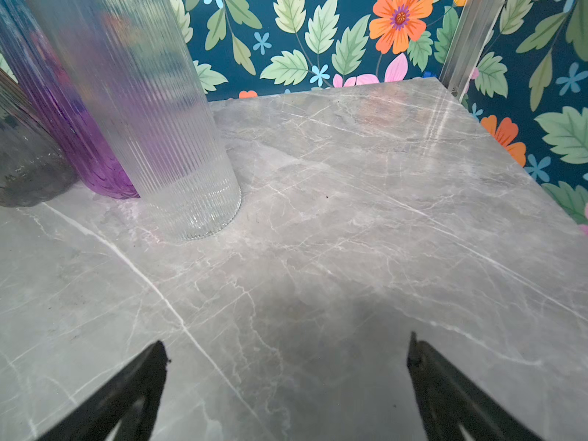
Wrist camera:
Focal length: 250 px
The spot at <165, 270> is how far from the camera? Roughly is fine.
~21 cm
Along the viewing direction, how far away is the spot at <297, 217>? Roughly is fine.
~24 cm
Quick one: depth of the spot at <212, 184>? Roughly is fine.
~21 cm
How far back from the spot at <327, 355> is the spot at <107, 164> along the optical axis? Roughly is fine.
~7 cm
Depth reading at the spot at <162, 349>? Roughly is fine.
~9 cm
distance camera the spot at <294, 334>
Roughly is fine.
~17 cm
